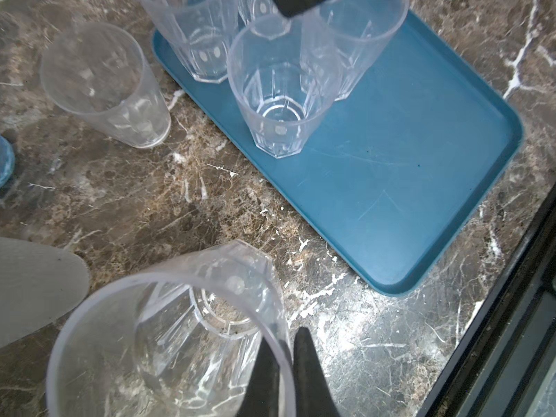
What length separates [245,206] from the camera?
249 mm

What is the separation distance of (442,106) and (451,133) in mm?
33

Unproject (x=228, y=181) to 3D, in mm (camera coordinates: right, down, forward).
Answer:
(-52, -27, 252)

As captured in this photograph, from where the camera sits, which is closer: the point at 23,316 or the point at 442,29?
the point at 23,316

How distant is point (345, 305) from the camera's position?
0.239 metres

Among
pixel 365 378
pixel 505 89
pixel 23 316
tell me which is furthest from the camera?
pixel 505 89

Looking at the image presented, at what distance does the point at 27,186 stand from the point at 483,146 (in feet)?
1.631

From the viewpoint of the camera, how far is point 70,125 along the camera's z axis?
0.252 m

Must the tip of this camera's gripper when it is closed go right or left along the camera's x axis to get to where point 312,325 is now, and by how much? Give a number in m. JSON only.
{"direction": "right", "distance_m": 0.032}

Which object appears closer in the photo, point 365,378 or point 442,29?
point 365,378

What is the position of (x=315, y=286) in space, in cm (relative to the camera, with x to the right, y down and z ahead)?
(3.8, 7.5, 24.0)

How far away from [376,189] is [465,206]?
103 mm

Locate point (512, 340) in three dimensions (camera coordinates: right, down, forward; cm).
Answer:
(25.1, 13.2, 24.2)

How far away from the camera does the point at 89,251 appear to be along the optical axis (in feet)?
0.767

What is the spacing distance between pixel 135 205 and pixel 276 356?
224mm

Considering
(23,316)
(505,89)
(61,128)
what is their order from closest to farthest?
(23,316), (61,128), (505,89)

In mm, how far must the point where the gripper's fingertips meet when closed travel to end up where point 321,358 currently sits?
166

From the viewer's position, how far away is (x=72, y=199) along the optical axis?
0.789 feet

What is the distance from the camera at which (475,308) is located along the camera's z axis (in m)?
0.247

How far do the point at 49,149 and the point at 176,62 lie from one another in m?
0.155

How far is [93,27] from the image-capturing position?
187 mm

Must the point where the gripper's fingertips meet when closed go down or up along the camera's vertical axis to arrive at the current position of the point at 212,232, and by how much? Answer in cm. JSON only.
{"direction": "up", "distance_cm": 2.7}

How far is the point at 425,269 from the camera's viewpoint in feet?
0.780

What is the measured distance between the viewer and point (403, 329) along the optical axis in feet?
0.785

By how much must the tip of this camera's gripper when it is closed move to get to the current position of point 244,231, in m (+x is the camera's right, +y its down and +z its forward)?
(-0.037, -0.028, 0.149)

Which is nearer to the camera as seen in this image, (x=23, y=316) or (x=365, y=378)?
(x=23, y=316)

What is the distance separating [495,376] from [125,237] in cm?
40.1
